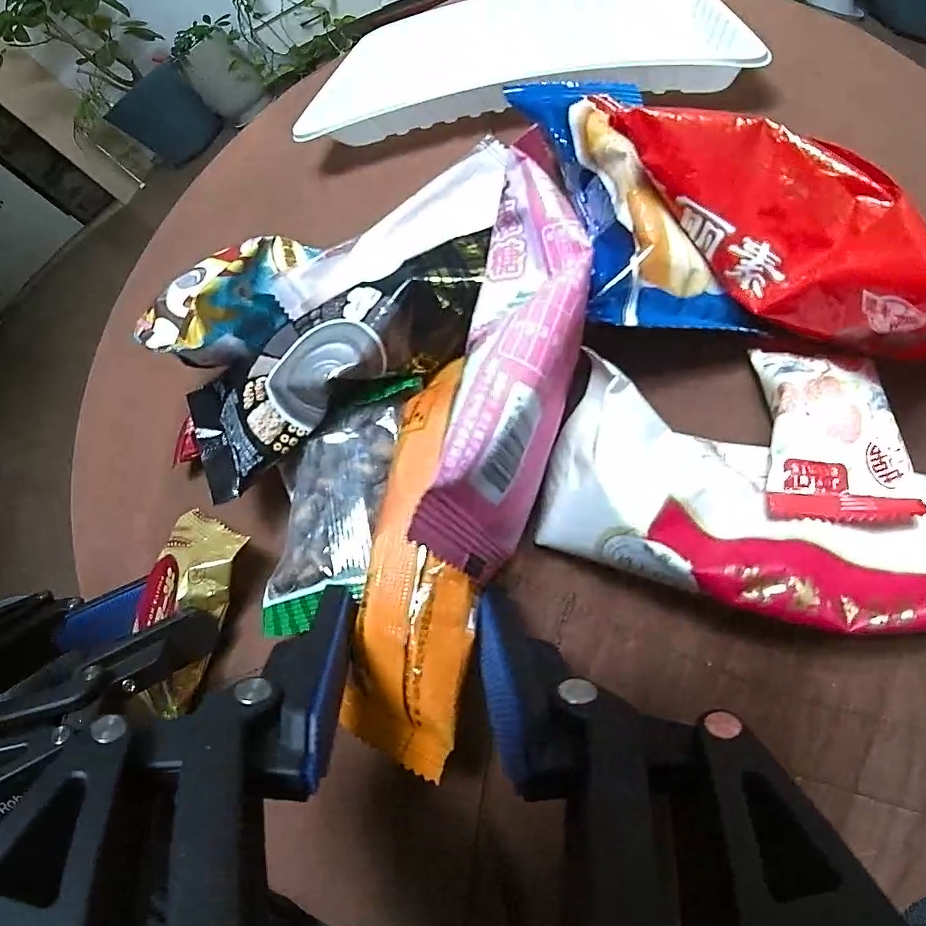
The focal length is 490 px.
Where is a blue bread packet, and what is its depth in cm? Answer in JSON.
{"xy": [653, 277], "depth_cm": 10.7}
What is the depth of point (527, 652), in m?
0.087
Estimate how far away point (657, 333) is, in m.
0.121
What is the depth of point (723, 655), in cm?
8.7
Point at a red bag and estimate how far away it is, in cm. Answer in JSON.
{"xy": [755, 194], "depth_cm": 8.5}
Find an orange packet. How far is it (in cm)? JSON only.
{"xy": [411, 644], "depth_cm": 9.7}
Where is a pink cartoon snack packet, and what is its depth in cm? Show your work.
Location: (528, 317)
Opposite edges: (466, 346), (572, 374)
Size in the image = √((572 − 466)² + (374 − 346)²) = 110 px
True size ≈ 2.3 cm
Distance = focal length × true size / size in the image = 490 × 2.3 / 110 = 10.2 cm
